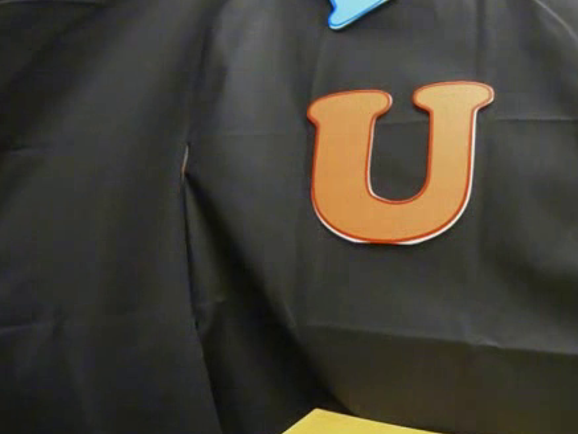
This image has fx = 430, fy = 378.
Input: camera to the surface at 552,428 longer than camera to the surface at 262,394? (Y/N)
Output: N
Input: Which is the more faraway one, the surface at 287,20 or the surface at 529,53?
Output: The surface at 287,20 is the more distant one.
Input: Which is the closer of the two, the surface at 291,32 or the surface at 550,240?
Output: The nearer one is the surface at 550,240.
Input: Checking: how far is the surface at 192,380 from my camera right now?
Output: Roughly 75.1 centimeters.
